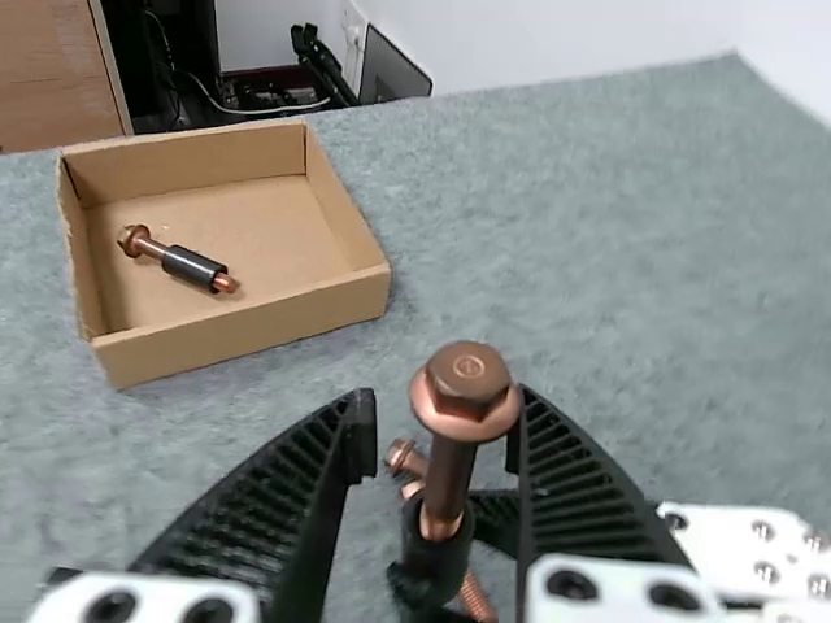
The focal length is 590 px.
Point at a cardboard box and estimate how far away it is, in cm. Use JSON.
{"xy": [249, 195], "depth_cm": 42.5}
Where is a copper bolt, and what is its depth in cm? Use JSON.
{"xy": [471, 596], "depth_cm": 25.8}
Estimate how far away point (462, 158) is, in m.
0.492
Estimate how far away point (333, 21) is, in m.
1.432
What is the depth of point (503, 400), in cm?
11.4
